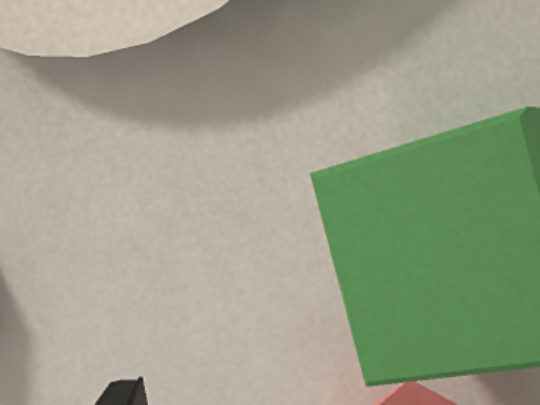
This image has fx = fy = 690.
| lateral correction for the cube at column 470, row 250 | right |
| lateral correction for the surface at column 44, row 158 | left |
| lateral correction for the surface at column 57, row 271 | left |
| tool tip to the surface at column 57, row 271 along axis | 6.1 cm |
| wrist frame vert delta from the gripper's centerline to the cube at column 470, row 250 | 3.5 cm up |
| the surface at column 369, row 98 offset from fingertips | 0.3 cm right, 4.1 cm up and 3.7 cm forward |
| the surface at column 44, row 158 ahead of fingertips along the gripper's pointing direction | 7.2 cm |
